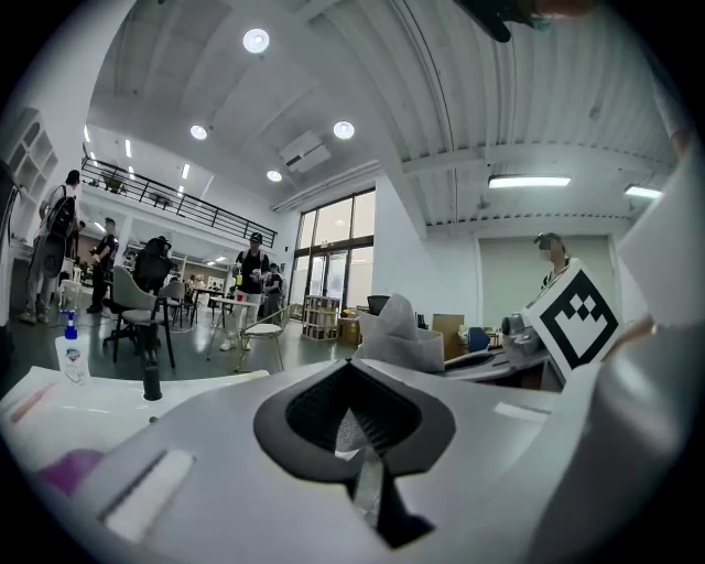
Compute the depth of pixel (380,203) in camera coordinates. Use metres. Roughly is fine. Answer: ~4.22 metres
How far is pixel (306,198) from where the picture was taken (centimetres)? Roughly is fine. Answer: ~578 centimetres
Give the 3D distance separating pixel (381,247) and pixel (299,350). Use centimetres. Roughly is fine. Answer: ~294 centimetres
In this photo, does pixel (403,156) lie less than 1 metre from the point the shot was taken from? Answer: no
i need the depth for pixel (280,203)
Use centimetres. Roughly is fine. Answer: ~625 centimetres
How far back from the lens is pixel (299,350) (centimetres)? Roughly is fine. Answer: ~228 centimetres
